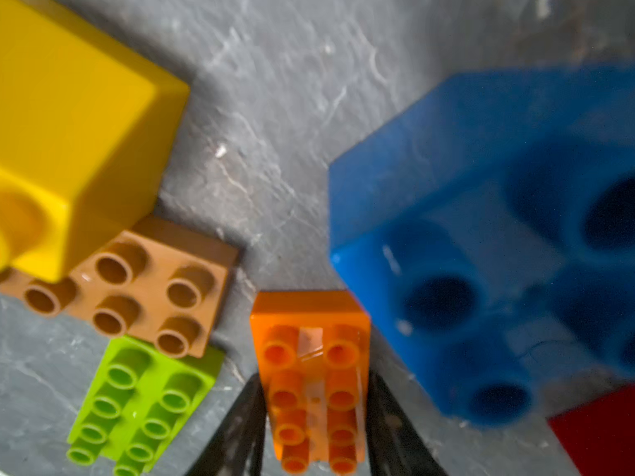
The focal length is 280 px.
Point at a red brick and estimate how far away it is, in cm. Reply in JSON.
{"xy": [631, 427], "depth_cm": 8.5}
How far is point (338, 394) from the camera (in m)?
0.08
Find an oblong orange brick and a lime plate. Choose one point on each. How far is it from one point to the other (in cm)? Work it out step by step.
Oblong orange brick: pixel (310, 323), depth ≈ 7.3 cm
Lime plate: pixel (138, 401), depth ≈ 8.9 cm
Difference across the image ≈ 6.2 cm
Depth difference = 8.9 - 7.3 = 1.6 cm
Distance = √(difference across the image² + depth difference²) = √(6.2² + 1.6²) = 6.4 cm
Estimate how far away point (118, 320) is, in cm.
6.9
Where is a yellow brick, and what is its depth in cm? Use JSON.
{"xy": [43, 130], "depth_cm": 4.2}
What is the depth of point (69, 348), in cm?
9.5
